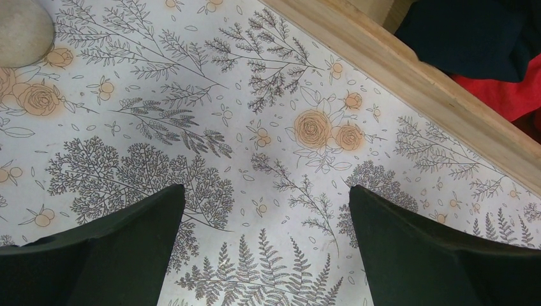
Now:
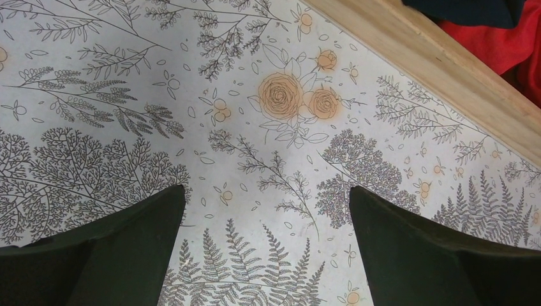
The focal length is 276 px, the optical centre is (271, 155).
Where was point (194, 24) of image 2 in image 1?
[247, 69]
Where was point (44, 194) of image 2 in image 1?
[124, 193]
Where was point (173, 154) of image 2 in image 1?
[222, 170]
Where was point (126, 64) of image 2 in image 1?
[193, 97]
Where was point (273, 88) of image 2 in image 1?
[306, 122]
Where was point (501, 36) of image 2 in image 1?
[513, 88]
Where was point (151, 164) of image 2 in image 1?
[204, 176]
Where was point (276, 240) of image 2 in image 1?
[301, 251]
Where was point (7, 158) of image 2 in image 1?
[103, 163]
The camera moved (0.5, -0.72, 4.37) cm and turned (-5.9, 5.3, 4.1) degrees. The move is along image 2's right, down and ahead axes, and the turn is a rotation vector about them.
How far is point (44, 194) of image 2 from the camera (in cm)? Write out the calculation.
Match in image 1: (124, 193)
Lens distortion: small
With the camera's turn undone = (124, 193) rotated by (5.9, -5.3, -4.1) degrees = (94, 177)
Shift in x = 94 − 44 = 50 px
Pixels from centre = 94 − 271 = -177 px
Depth = (focal length × move right − pixels from centre × move ahead) / shift = (276 × 0.5 − (-177) × 4.37) / 50 = (138 − (-773.49)) / 50 = 911.49 / 50 = 18.2 cm
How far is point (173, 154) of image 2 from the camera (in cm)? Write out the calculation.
Match in image 1: (222, 170)
Lens distortion: small
With the camera's turn undone = (222, 170) rotated by (5.9, -5.3, -4.1) degrees = (195, 146)
Shift in x = 195 − 173 = 22 px
Pixels from centre = 195 − 271 = -76 px
Depth = (focal length × move right − pixels from centre × move ahead) / shift = (276 × 0.5 − (-76) × 4.37) / 22 = (138 − (-332.12)) / 22 = 470.12 / 22 = 21.4 cm
